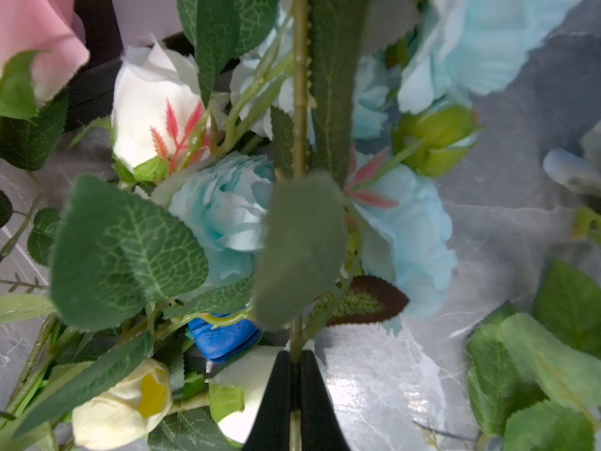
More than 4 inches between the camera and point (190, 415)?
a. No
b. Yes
b
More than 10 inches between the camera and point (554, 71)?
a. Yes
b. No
b
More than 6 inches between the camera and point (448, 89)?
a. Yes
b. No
b
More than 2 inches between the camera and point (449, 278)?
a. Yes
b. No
a
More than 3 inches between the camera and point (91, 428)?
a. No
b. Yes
b
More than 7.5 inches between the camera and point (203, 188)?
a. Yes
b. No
b
